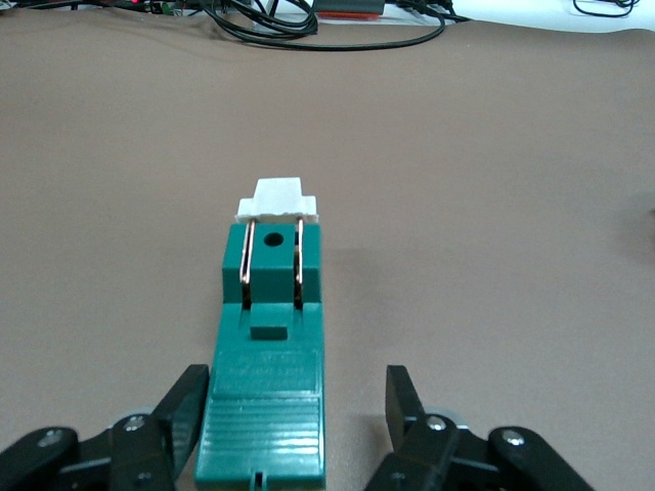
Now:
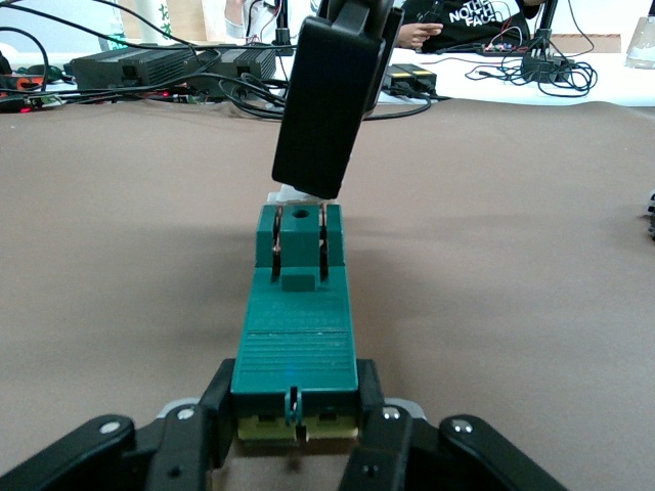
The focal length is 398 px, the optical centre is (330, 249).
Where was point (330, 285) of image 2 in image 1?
[303, 331]
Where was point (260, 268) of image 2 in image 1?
[228, 304]
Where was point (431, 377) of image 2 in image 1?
hidden
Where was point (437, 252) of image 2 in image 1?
[429, 254]
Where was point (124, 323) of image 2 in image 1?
[91, 343]
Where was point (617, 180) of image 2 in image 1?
[639, 155]
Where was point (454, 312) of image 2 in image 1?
[438, 339]
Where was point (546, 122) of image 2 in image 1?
[573, 60]
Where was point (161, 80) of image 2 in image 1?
out of view
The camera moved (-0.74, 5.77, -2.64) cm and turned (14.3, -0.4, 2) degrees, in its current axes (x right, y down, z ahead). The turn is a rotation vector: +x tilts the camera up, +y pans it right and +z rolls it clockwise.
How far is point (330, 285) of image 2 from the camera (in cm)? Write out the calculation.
Same point in image 1: (303, 331)
Lens distortion: small
Corrected for the turn = (303, 331) rotated by (-14.3, 0.4, -2) degrees = (308, 443)
Disparity in y = 443 − 285 = 158 px
Pixels from centre = 443 − 249 = 194 px
Depth = (focal length × move down − pixels from centre × move ahead) / disparity = (398 × 5.77 − 194 × (-2.64)) / 158 = (2296.46 − (-512.16)) / 158 = 2808.62 / 158 = 17.8 cm
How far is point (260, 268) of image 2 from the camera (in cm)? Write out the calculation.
Same point in image 1: (228, 304)
Lens distortion: small
Corrected for the turn = (228, 304) rotated by (-14.3, 0.4, -2) degrees = (228, 415)
Disparity in y = 415 − 268 = 147 px
Pixels from centre = 415 − 249 = 166 px
Depth = (focal length × move down − pixels from centre × move ahead) / disparity = (398 × 5.77 − 166 × (-2.64)) / 147 = (2296.46 − (-438.24)) / 147 = 2734.7 / 147 = 18.6 cm
